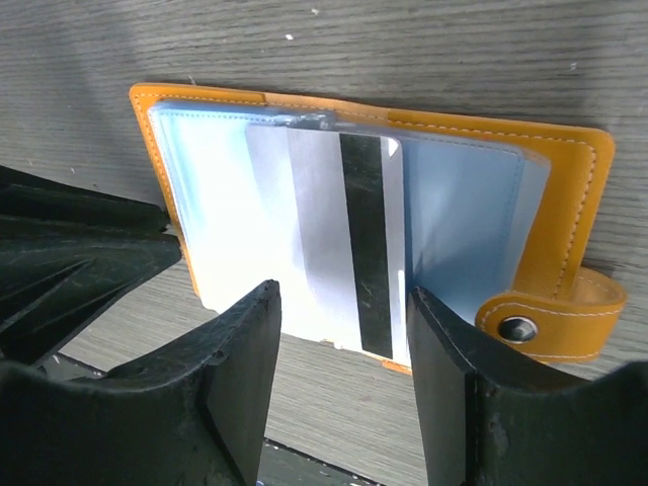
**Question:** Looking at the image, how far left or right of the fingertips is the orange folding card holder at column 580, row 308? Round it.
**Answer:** Right by 6 centimetres.

